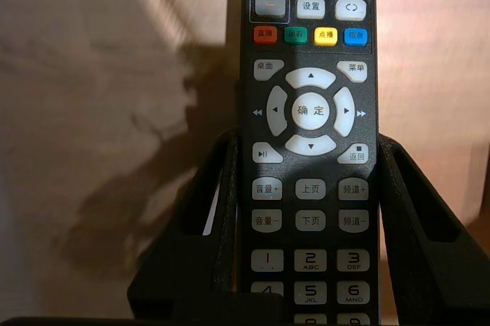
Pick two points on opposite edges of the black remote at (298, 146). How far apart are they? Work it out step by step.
Actual size ≈ 3.8 cm
Endpoints: (240, 146), (377, 146)
Size in the image = 377 - 240 = 137 px
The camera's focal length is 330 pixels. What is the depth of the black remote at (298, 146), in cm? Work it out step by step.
Depth = focal length × actual size / size in the image = 330 × 3.8 / 137 = 9.2 cm
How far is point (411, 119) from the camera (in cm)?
23.4
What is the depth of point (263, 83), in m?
0.09
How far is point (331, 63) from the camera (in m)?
0.09
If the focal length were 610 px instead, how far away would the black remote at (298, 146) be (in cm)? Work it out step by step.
Depth = focal length × actual size / size in the image = 610 × 3.8 / 137 = 16.9 cm
